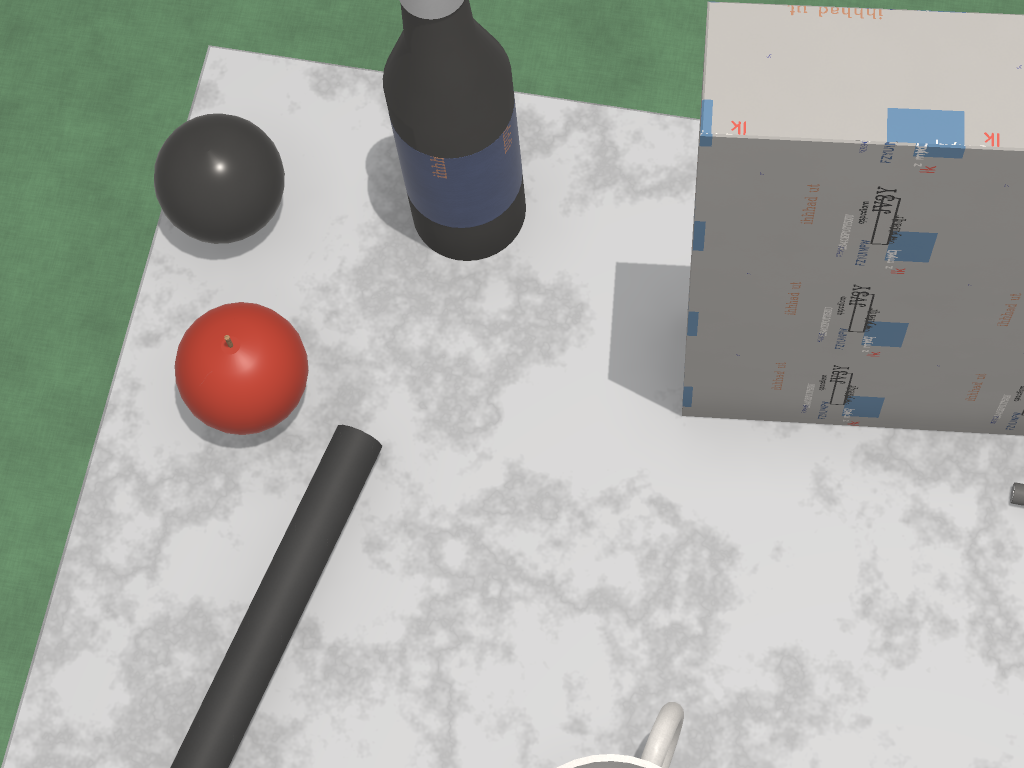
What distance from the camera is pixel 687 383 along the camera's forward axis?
990mm

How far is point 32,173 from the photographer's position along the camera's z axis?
6.678 feet

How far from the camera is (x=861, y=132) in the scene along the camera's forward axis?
75.2 centimetres

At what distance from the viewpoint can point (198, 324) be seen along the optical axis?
1008mm

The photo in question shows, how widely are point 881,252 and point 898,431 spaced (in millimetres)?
207

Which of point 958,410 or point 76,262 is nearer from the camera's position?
point 958,410

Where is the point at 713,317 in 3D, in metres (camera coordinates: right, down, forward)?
(0.089, -0.029, 0.912)

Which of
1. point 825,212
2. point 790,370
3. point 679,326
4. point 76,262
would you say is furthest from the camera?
point 76,262

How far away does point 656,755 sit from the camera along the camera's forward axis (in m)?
0.88

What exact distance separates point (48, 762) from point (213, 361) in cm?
20.8

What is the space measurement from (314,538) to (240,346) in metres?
0.10

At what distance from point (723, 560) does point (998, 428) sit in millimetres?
150

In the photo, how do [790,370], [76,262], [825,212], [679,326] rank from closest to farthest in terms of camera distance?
[825,212] < [790,370] < [679,326] < [76,262]

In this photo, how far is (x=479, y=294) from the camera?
41.85 inches

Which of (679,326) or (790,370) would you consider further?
(679,326)

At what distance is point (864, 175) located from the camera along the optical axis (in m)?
0.78

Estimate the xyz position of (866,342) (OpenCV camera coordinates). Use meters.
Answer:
(0.159, -0.019, 0.925)

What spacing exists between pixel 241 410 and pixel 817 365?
0.28 m

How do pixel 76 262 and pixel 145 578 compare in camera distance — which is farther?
pixel 76 262

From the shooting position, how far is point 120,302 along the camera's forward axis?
6.494 ft

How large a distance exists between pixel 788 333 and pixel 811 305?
0.110 feet

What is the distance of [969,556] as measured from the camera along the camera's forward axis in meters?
1.00

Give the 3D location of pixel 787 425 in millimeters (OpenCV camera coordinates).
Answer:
(138, 21, 1028)
